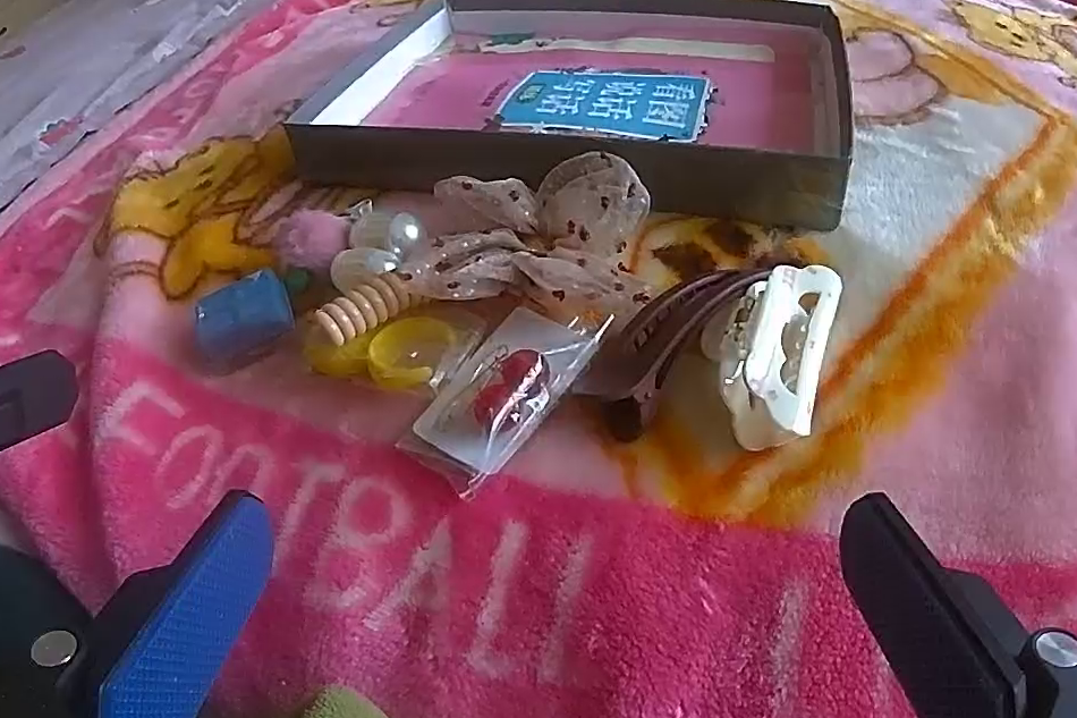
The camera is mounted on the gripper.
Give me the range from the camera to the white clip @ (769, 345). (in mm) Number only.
232
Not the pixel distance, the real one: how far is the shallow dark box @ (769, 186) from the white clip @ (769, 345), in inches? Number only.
4.0
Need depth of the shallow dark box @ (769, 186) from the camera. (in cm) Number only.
30.4
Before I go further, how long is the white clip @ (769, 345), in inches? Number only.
2.7
